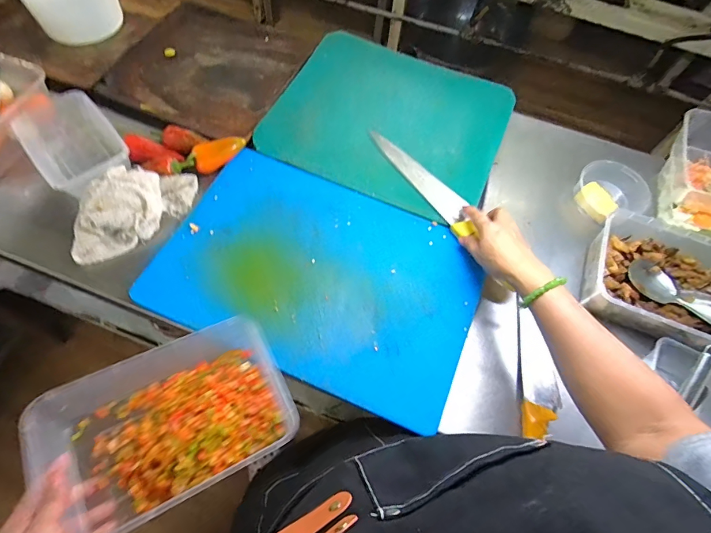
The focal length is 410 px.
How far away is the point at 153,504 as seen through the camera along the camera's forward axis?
15.71 inches

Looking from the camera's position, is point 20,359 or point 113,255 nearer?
point 113,255

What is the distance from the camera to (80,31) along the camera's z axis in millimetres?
766

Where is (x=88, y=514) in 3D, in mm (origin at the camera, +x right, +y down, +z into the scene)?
(-256, 238, 389)

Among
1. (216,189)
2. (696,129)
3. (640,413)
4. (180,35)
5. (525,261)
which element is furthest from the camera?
(180,35)

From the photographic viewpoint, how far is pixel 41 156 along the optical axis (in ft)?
2.08

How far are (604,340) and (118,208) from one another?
25.13 inches

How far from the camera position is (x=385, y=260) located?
607 mm

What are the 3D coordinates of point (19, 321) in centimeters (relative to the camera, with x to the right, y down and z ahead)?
(-99.9, 16.4, 120.7)

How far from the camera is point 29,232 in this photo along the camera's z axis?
0.62 metres

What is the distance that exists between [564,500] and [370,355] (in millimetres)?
348

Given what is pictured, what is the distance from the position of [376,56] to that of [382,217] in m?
0.36

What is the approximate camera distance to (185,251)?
58.2 centimetres

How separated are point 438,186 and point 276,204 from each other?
0.27 metres

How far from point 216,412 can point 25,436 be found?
0.17 metres

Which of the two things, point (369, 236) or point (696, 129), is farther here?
point (696, 129)

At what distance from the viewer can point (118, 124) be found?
27.35 inches

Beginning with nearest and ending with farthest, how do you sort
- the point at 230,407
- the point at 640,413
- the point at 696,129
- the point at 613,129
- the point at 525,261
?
1. the point at 640,413
2. the point at 230,407
3. the point at 525,261
4. the point at 696,129
5. the point at 613,129

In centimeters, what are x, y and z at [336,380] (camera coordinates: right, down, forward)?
(-2.4, 14.6, 52.1)

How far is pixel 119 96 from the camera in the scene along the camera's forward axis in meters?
0.71

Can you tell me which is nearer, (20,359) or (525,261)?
(525,261)

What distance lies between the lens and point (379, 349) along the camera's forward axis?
1.784 feet

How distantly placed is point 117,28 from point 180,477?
84.8 cm
